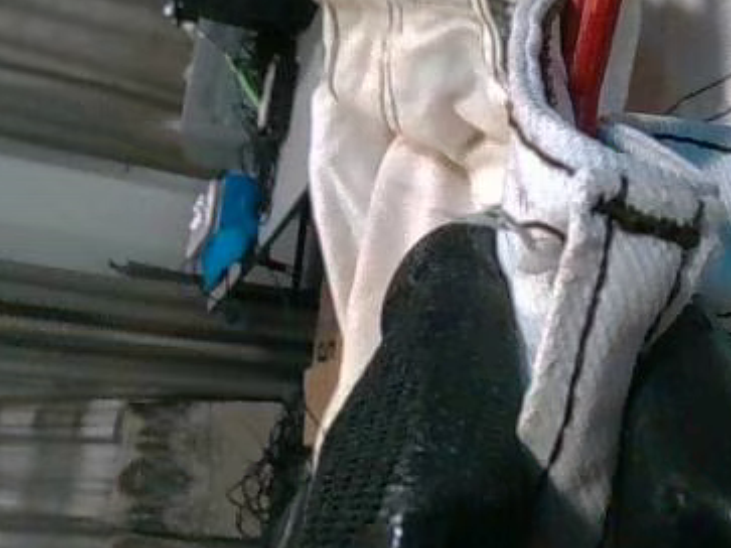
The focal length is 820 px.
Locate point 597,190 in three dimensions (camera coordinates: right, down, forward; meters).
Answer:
(0.017, -0.006, 0.060)

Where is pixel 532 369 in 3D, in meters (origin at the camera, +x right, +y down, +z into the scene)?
(0.013, 0.008, 0.065)

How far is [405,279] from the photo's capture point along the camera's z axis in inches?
3.02

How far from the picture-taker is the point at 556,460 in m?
0.062

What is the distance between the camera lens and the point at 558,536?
2.47 inches

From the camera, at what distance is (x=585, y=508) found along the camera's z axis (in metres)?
0.062

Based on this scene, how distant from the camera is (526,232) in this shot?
0.219ft

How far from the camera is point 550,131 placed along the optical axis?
66 millimetres

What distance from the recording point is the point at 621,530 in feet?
0.198

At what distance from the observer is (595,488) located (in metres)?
0.062

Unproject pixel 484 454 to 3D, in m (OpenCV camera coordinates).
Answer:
(0.008, 0.013, 0.059)

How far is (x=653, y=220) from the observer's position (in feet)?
0.201
